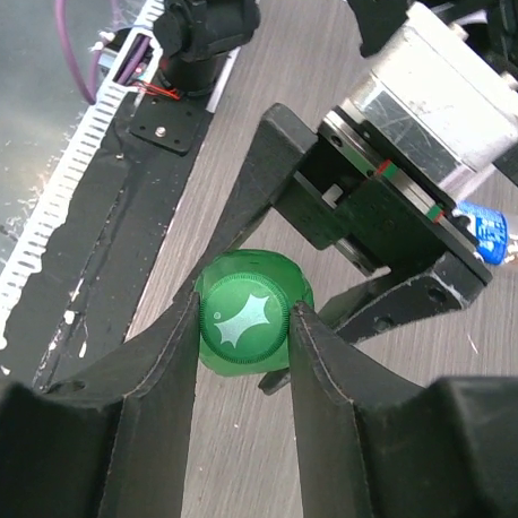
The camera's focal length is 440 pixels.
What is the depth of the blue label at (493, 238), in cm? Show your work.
Physical span ≈ 6.9 cm
Opposite edges: (474, 205), (504, 257)
Span in pixels = √((504 - 474)² + (257 - 205)²) = 60 px
Depth = focal length · physical span / span in pixels = 440 · 6.9 / 60 = 50.6 cm
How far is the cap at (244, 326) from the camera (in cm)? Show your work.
Physical span ≈ 2.9 cm
Opposite edges: (244, 273), (244, 363)
Span in pixels = 363 - 273 = 90 px
Depth = focal length · physical span / span in pixels = 440 · 2.9 / 90 = 14.2 cm
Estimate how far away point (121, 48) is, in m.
0.516
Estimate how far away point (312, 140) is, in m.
0.170
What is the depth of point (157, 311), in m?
0.439
